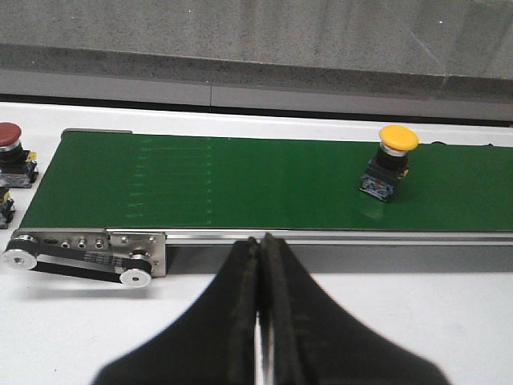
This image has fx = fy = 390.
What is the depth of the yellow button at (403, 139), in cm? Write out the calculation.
True size: about 3.7 cm
Endpoints: (380, 131), (417, 144)
Size in the image = sqrt((417 - 380)^2 + (144 - 131)^2) = 39 px
Distance from the camera = focal length * true size / size in the image = 390 * 3.7 / 39 = 37.0 cm
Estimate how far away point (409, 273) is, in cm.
44.3
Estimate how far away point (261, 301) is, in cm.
10.6
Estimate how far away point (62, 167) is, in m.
0.41
